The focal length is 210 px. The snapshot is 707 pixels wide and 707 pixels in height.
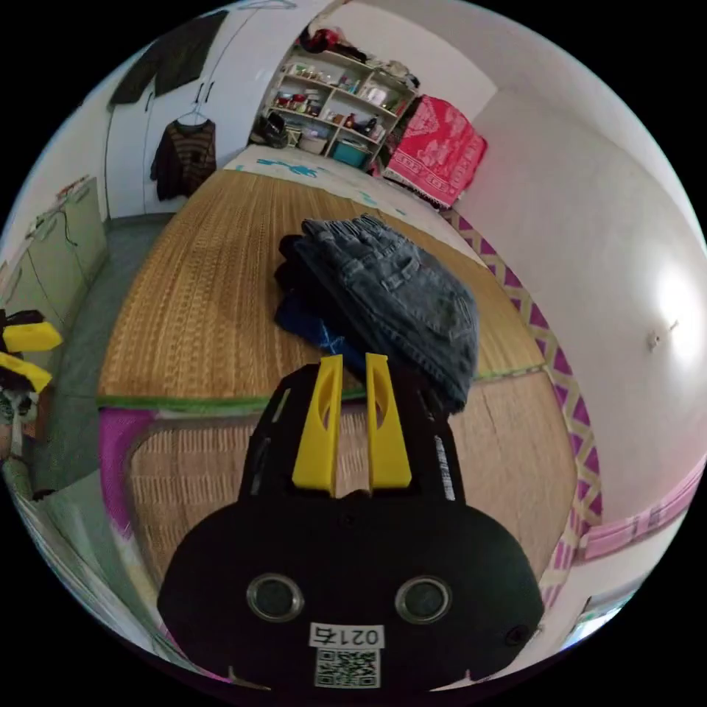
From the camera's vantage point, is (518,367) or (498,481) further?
(518,367)

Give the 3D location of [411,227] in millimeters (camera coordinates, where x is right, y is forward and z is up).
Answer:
(353, 1169, 849)

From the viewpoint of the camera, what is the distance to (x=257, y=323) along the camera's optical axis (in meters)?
0.40

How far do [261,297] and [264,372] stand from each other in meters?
0.18

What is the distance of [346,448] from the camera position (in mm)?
372

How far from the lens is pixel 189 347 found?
310 millimetres

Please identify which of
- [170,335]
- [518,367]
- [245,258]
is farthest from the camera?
[518,367]

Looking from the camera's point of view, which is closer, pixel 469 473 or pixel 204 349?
pixel 204 349

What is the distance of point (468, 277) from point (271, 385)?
1334mm

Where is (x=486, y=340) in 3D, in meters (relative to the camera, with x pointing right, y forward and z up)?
(0.595, 0.849, 0.085)

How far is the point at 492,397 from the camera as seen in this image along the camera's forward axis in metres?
0.67

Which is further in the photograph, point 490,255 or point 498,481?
point 490,255

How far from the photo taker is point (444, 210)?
193.3 cm

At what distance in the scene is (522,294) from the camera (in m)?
1.42

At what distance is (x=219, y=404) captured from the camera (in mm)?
298

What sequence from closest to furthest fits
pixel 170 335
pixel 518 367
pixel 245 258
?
1. pixel 170 335
2. pixel 245 258
3. pixel 518 367

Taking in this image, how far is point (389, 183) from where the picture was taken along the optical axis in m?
1.68

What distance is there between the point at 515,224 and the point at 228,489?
247.9 centimetres

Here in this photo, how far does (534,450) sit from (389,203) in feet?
5.81

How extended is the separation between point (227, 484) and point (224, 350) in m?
0.24

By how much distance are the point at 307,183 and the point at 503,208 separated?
1847mm

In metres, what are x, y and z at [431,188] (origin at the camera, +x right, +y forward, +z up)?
(0.796, 1.680, 1.809)

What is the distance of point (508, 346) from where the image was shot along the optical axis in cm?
97.1
